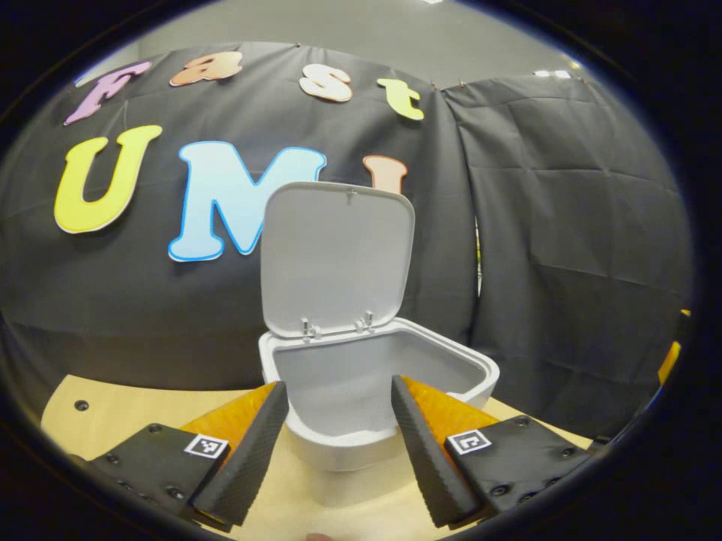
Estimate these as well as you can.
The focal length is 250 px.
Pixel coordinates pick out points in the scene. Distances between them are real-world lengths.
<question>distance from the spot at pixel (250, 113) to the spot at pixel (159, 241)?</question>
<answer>45.3 centimetres.</answer>
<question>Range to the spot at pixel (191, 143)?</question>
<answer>40.3 centimetres.</answer>
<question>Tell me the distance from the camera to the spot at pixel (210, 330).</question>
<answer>47.3 centimetres.</answer>
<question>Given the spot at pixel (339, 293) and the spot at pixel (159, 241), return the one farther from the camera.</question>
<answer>The spot at pixel (159, 241).</answer>
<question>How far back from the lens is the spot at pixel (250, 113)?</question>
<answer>47.5 centimetres.</answer>
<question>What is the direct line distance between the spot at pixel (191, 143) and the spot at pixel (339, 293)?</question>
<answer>55.3 centimetres.</answer>
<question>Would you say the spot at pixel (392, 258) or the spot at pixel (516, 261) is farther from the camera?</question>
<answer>The spot at pixel (516, 261).</answer>
